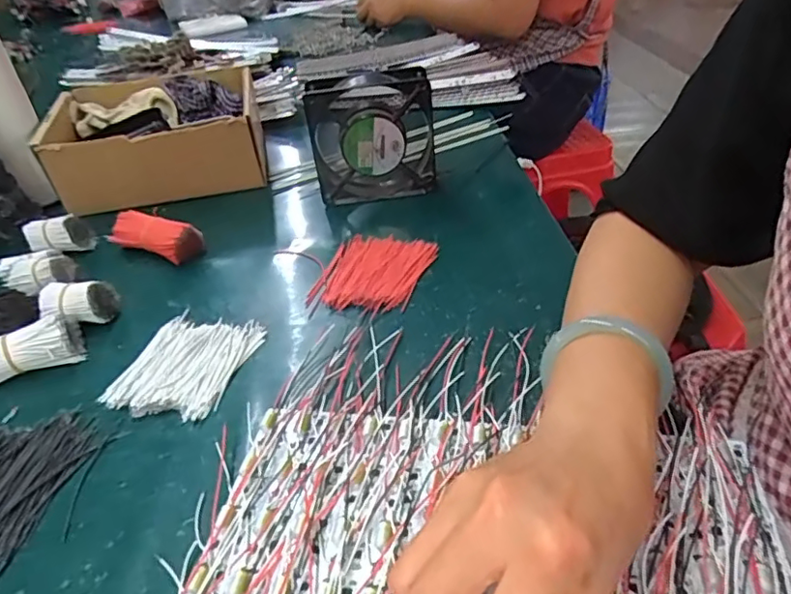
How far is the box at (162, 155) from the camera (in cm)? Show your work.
Endpoints: (34, 155), (261, 122)
Real size ≈ 25.9 cm
Apparent size = √((261 − 34)² + (155 − 122)²) = 229 px
Focal length ≈ 580 px
Depth = focal length × real size / apparent size = 580 × 25.9 / 229 = 65.6 cm
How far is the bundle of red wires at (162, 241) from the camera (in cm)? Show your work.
Endpoints: (115, 221), (204, 251)
Real size ≈ 8.8 cm
Apparent size = √((204 − 115)² + (251 − 221)²) = 94 px
Depth = focal length × real size / apparent size = 580 × 8.8 / 94 = 54.3 cm
